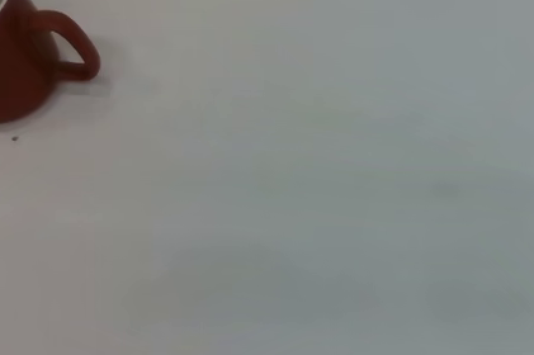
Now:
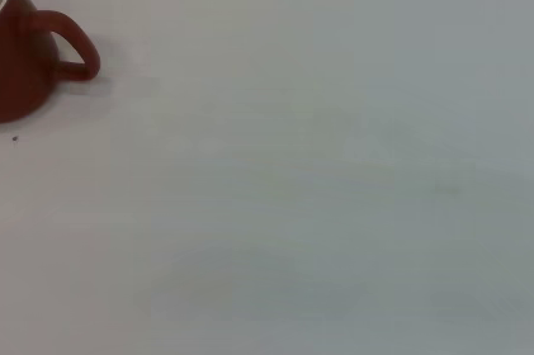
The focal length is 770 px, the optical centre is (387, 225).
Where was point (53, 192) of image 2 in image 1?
[53, 192]
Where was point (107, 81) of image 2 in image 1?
[107, 81]
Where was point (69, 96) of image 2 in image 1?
[69, 96]
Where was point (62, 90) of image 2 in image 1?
[62, 90]
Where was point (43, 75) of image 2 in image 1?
[43, 75]
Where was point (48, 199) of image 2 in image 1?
[48, 199]
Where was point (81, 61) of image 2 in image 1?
[81, 61]
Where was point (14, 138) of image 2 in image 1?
[14, 138]
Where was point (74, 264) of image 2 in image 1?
[74, 264]
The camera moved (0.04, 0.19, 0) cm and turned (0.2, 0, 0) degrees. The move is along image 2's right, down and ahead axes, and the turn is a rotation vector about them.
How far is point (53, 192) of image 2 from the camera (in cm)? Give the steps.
Match in image 1: (53, 192)
Lens distortion: small
Without the rotation = (53, 192) rotated by (-0.2, 0, 0) degrees = (53, 195)
Shift in y = 195 - 192 = 3 px, too small to triangulate
Depth by eye ≈ 54.8 cm
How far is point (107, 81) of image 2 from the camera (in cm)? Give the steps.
Match in image 1: (107, 81)
Lens distortion: small
Without the rotation = (107, 81) rotated by (-0.2, 0, 0) degrees = (107, 84)
Shift in y = 84 - 81 = 3 px, too small to triangulate
Depth by eye ≈ 59.5 cm
